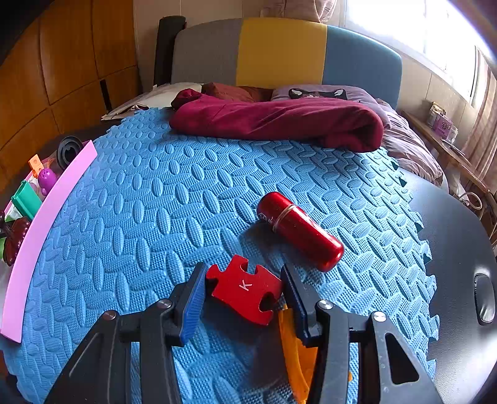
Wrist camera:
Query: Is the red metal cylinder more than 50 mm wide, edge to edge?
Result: no
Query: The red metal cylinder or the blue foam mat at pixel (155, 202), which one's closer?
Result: red metal cylinder
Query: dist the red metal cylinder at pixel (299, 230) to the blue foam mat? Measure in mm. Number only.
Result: 132
